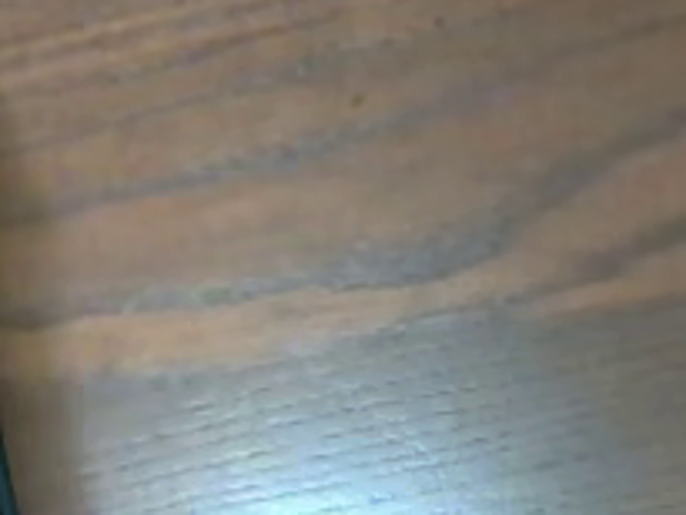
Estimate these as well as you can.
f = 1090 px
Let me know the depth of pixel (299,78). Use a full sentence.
Pixel (299,78) is at a depth of 26.5 cm.
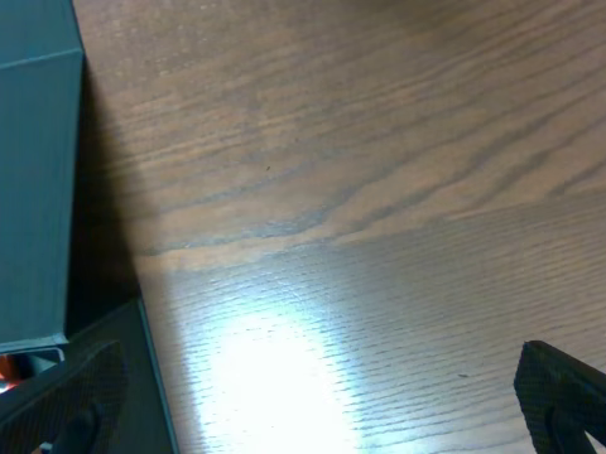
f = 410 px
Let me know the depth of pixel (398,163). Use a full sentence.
Pixel (398,163) is at a depth of 26.1 cm.
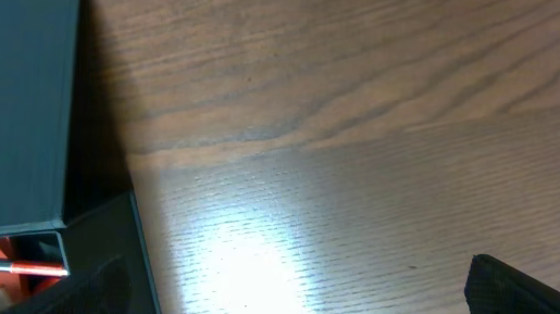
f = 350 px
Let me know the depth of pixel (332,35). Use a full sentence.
Pixel (332,35) is at a depth of 24.9 cm.
